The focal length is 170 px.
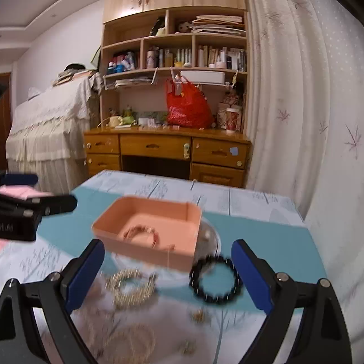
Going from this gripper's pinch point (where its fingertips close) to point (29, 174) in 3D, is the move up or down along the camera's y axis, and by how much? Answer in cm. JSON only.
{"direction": "up", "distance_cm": 5.9}

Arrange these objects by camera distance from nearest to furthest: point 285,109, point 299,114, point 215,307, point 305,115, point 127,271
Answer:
point 215,307 < point 127,271 < point 305,115 < point 299,114 < point 285,109

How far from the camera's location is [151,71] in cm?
109.6

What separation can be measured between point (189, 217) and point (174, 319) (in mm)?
207

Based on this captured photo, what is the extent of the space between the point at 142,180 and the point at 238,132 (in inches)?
34.97

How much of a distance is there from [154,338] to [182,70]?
134.0 cm

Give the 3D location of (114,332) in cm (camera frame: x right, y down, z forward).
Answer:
(-7.9, 18.4, 13.7)

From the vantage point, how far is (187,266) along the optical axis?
0.228 meters

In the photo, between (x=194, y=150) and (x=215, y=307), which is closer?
(x=215, y=307)

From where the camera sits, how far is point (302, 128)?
1.434 ft

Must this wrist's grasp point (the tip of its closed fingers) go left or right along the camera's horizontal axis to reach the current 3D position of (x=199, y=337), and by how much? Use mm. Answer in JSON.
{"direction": "right", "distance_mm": 36}

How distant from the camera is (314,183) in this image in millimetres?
401

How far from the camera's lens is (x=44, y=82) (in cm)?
130.2

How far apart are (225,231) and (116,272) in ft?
0.736

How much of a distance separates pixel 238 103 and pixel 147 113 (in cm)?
82.2

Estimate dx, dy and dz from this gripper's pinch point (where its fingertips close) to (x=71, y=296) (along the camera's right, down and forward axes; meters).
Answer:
(-0.040, 0.007, -0.074)

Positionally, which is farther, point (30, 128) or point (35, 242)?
point (30, 128)

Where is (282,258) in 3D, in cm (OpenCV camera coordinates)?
(19.3, 13.9, 25.9)

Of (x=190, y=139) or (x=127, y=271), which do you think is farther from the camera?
(x=190, y=139)

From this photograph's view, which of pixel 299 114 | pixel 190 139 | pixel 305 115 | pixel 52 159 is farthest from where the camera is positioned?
pixel 52 159

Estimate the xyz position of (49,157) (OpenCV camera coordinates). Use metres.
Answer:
(-1.158, -0.239, 1.166)

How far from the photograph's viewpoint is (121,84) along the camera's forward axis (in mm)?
1056

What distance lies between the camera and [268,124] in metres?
0.601

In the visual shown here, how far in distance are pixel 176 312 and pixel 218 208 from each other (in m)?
0.270

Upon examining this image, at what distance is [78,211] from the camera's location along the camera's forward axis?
0.360m

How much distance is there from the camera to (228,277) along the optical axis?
0.755ft

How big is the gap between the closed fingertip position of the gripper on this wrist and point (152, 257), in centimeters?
13.4
